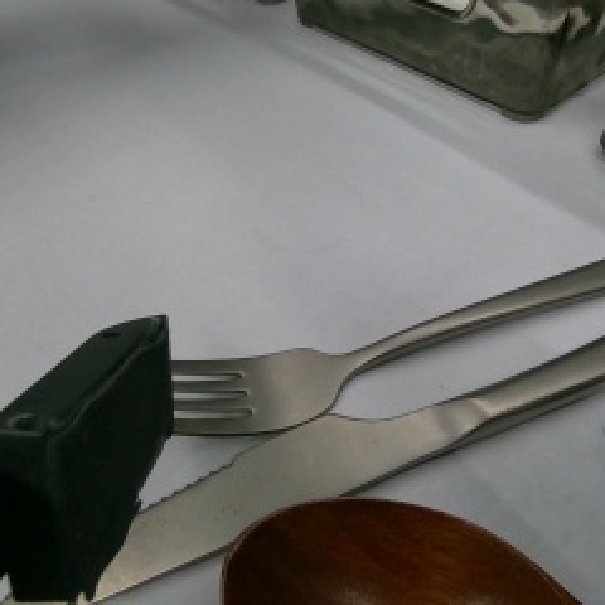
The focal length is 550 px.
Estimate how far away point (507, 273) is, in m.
0.17
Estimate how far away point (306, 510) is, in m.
0.11
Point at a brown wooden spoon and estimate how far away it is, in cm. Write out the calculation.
Position in the image: (344, 550)
Endpoints: (230, 552), (518, 552)
Size in the image = 518 - 230 = 288 px
True size ≈ 5.5 cm
Distance from the camera = focal length × true size / size in the image = 550 × 5.5 / 288 = 10.5 cm
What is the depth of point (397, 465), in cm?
12.7
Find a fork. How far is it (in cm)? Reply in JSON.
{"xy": [243, 397], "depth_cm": 14.2}
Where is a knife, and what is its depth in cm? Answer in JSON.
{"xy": [336, 455], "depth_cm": 13.0}
